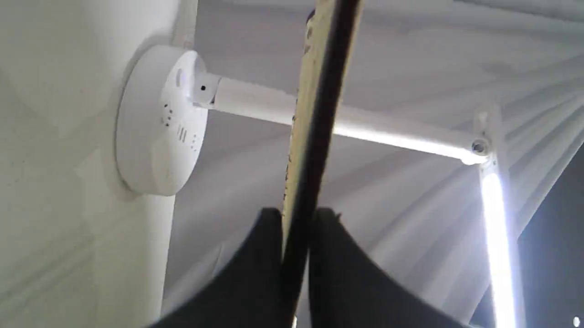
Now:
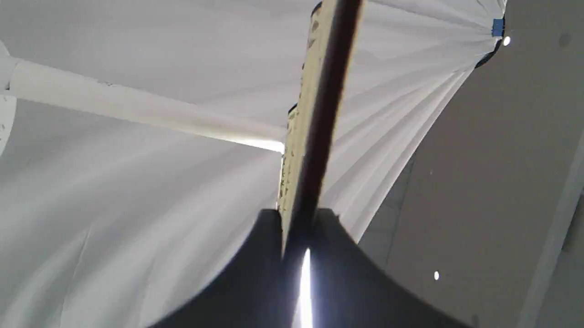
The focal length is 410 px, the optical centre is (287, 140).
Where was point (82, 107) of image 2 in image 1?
[273, 117]
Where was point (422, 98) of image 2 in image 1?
[569, 112]
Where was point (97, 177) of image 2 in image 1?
[230, 196]
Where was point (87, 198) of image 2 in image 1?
[221, 215]
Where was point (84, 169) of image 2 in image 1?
[219, 188]
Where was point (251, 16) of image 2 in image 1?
[374, 36]
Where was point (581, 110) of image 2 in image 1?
out of view
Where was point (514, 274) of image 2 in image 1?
out of view
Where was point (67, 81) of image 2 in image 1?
[262, 94]
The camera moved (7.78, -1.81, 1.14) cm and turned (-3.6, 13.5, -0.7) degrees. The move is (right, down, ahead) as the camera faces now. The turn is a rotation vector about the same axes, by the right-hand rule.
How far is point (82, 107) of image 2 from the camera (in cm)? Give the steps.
Match in image 1: (273, 117)
Lens distortion: small
Corrected for the turn = (273, 117) rotated by (3.6, -13.5, 0.7) degrees = (174, 89)
Disparity in x = 174 - 82 = 92 px
Pixels from centre = 174 - 287 = -113 px
Depth = (focal length * move right - pixels from centre * move ahead) / disparity = (410 * 7.78 - (-113) * 1.14) / 92 = (3189.8 - (-128.82)) / 92 = 3318.62 / 92 = 36.1 cm
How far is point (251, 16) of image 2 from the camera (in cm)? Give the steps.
Match in image 1: (374, 36)
Lens distortion: small
Corrected for the turn = (374, 36) rotated by (3.6, -13.5, 0.7) degrees = (278, 11)
Disparity in x = 278 - 251 = 27 px
Pixels from centre = 278 - 287 = -9 px
Depth = (focal length * move right - pixels from centre * move ahead) / disparity = (410 * 7.78 - (-9) * 1.14) / 27 = (3189.8 - (-10.26)) / 27 = 3200.06 / 27 = 118.5 cm
